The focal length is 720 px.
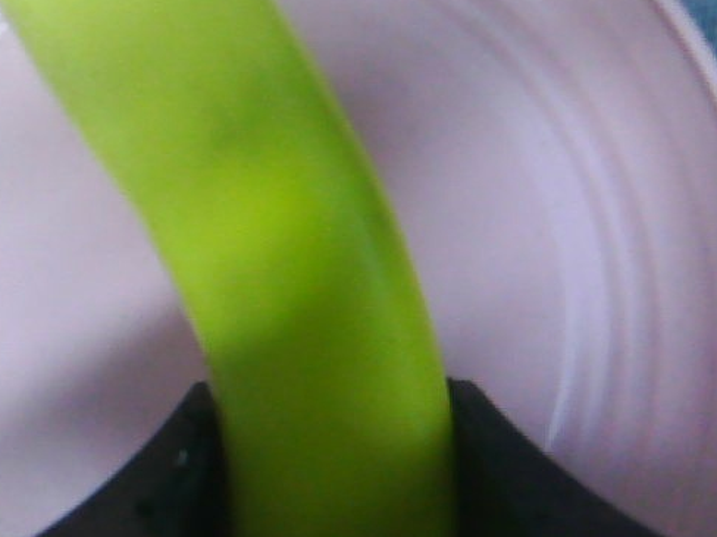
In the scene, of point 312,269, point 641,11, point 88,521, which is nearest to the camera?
point 88,521

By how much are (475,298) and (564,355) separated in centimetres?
2.1

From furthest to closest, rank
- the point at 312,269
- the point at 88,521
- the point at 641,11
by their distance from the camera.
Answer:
the point at 641,11 > the point at 312,269 > the point at 88,521

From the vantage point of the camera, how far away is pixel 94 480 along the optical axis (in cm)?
14.2

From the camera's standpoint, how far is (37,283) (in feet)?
0.47

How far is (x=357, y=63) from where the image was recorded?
0.15m

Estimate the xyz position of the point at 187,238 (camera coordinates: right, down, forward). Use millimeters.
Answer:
(-23, -4, 97)

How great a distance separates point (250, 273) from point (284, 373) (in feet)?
0.05

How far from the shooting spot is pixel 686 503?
0.494 feet

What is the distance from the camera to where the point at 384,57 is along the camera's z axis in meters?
0.15

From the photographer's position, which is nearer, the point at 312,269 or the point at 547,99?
the point at 312,269

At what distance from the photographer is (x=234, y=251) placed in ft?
0.31

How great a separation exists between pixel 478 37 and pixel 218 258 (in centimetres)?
8.5

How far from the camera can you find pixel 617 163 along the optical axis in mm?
149

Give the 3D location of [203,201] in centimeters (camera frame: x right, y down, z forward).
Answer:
(-2.1, -0.9, 9.6)

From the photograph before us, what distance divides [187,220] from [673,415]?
109mm

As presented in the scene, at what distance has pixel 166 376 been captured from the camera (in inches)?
5.66

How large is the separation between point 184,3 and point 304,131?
0.02 m

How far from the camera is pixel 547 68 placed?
0.490 feet

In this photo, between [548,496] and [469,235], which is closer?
[548,496]

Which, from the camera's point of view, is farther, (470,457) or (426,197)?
(426,197)

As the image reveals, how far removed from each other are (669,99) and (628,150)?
0.01 meters

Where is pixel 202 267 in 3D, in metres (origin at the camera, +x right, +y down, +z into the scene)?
(-0.021, 0.000, 0.097)
